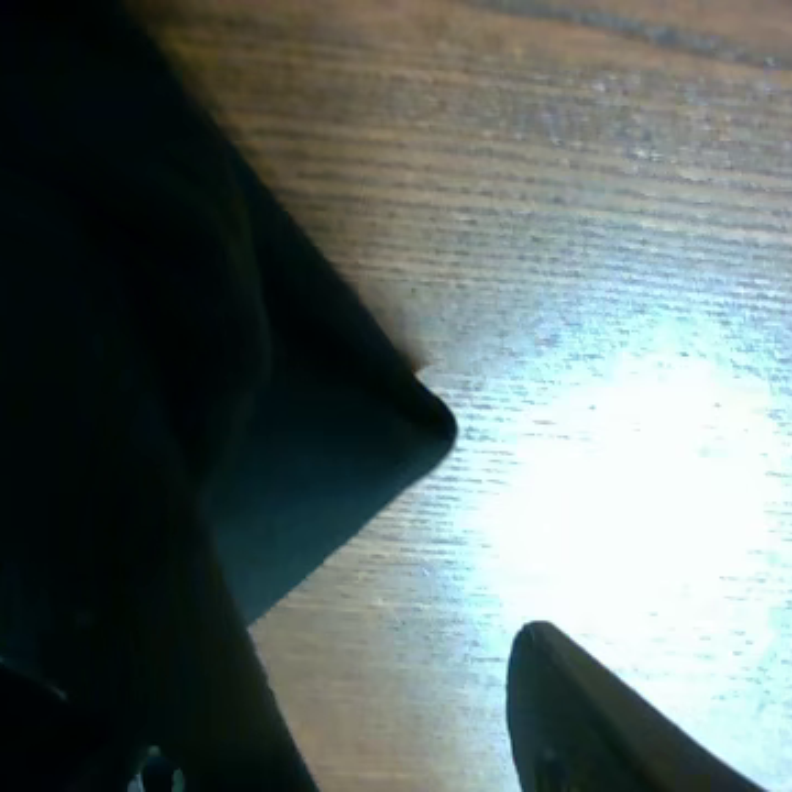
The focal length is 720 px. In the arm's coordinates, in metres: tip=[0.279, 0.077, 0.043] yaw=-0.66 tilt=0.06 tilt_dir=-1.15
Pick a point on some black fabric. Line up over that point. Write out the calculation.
Black fabric: at (29, 366)
Where the gripper would land: (341, 465)
Error right in the picture ≈ -0.052 m
Error up in the picture ≈ 0.024 m
Picture right, in the arm's axes = (cos(yaw), sin(yaw)) = (cos(-0.66), sin(-0.66)) = (0.790, -0.613)
Picture up, in the arm's axes = (-sin(yaw), cos(yaw)) = (0.613, 0.790)
Move = error right × picture right + error up × picture up = -0.052 × (0.790, -0.613) + 0.024 × (0.613, 0.790) = (-0.026, 0.051) m
Goal = tip + move = (0.279, 0.077) + (-0.026, 0.051) = (0.253, 0.128) m
Distance to move = √((-0.026)² + 0.051²) = 0.057 m
Lined up to begin with (within 0.02 m)? 0.057 ≥ 0.02, so no
